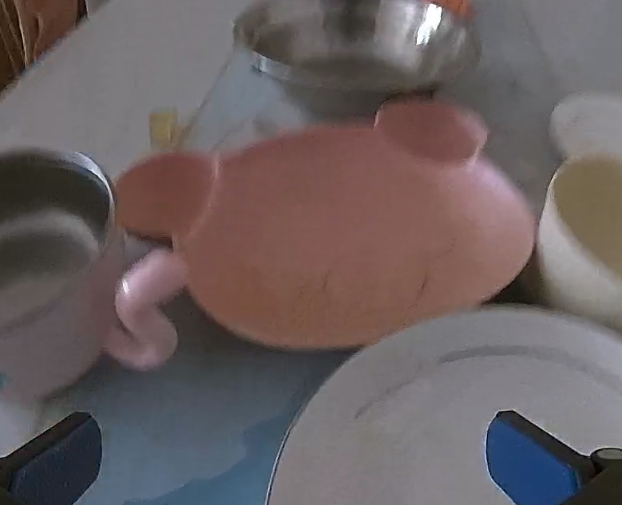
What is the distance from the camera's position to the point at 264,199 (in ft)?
1.16

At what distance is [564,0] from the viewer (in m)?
0.69

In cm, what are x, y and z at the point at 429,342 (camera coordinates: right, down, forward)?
(5.3, 4.0, 25.9)

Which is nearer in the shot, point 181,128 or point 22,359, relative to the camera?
point 22,359

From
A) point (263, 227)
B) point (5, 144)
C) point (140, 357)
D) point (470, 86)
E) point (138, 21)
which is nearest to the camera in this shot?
point (140, 357)

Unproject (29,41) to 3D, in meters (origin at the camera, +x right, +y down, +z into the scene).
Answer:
(-0.560, -0.427, 1.049)

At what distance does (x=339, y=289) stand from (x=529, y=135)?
23.1cm

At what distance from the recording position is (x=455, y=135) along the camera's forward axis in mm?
390

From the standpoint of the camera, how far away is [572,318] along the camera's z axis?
263mm

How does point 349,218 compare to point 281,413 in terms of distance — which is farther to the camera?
point 349,218

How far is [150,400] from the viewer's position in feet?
0.89

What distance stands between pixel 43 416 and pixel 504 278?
0.785ft

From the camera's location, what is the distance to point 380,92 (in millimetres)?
392

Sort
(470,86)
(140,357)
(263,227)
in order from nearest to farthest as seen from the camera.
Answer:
(140,357), (263,227), (470,86)

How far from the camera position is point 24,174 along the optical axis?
0.29 metres

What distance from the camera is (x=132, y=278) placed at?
0.746 ft

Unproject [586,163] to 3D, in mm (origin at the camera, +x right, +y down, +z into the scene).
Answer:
(161, -53, 322)

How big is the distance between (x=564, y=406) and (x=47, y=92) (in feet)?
1.54

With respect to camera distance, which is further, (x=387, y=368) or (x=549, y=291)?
(x=549, y=291)

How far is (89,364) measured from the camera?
10.28 inches

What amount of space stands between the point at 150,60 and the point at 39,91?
10.6 centimetres

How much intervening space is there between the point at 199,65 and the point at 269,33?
0.08m

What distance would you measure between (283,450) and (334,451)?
0.072 feet
